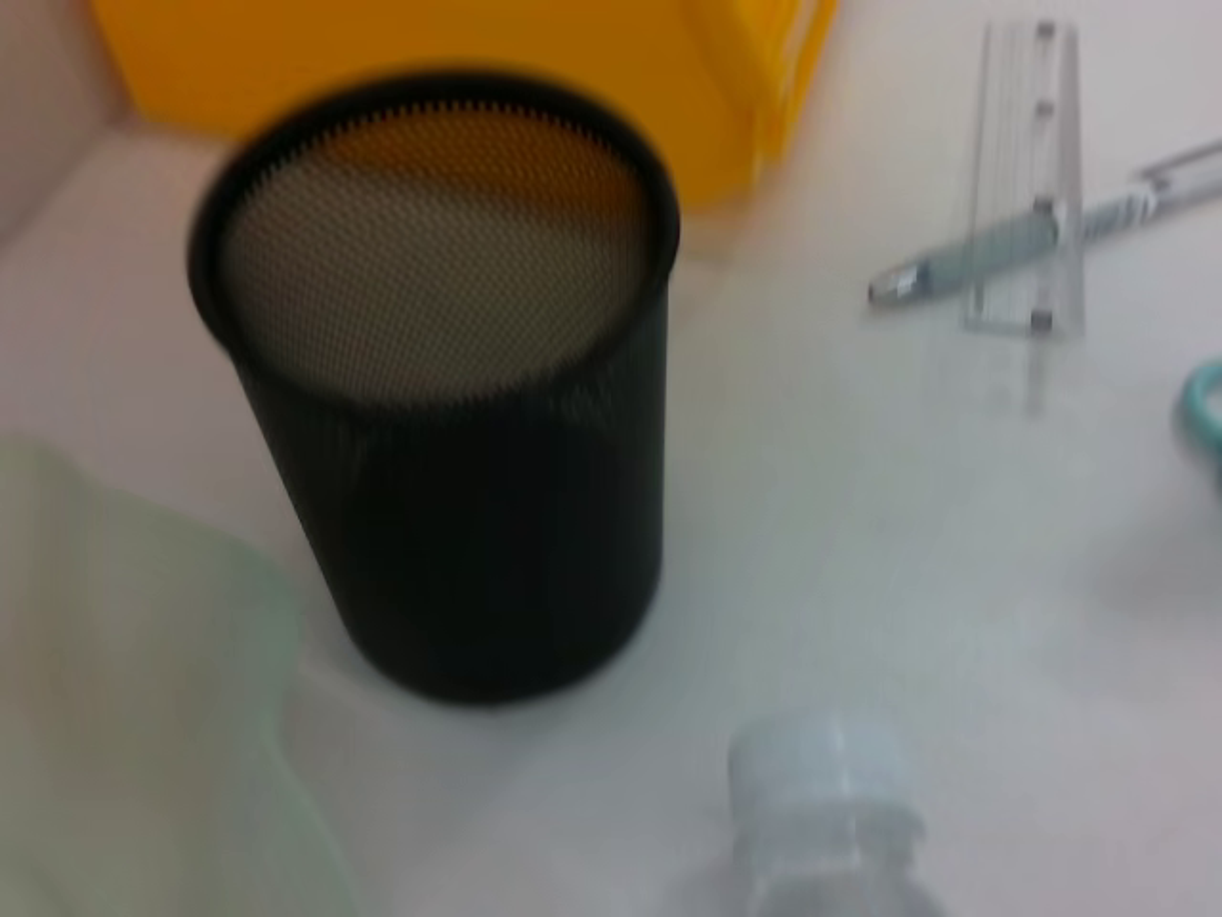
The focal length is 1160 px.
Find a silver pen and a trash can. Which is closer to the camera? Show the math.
Silver pen: pixel (1186, 180), depth ≈ 33.8 cm
Trash can: pixel (430, 266), depth ≈ 24.0 cm
Compare the depths: 24.0 < 33.8
Closer: trash can
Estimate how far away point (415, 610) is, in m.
0.222
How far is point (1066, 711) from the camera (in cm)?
25.0
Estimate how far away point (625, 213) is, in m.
0.212
